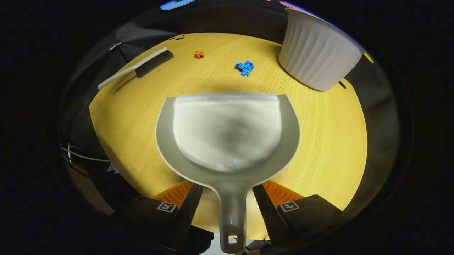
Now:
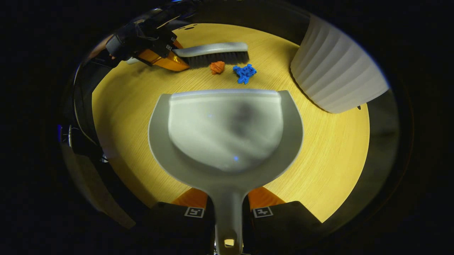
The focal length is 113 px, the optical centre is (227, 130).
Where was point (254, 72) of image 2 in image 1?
[253, 66]
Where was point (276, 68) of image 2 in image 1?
[268, 63]
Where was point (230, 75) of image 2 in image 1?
[233, 70]
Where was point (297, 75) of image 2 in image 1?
[286, 65]
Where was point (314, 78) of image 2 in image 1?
[300, 64]
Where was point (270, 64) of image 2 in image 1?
[262, 61]
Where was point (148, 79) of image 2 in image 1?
[156, 81]
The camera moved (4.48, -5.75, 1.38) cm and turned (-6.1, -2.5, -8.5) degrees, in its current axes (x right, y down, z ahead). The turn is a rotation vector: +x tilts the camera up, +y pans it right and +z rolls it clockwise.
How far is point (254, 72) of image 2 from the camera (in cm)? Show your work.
In image 1: (253, 66)
Lens distortion: too large to triangulate
Depth ≈ 19.7 cm
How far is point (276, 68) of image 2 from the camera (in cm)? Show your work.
In image 1: (268, 63)
Lens distortion: too large to triangulate
Depth ≈ 22.0 cm
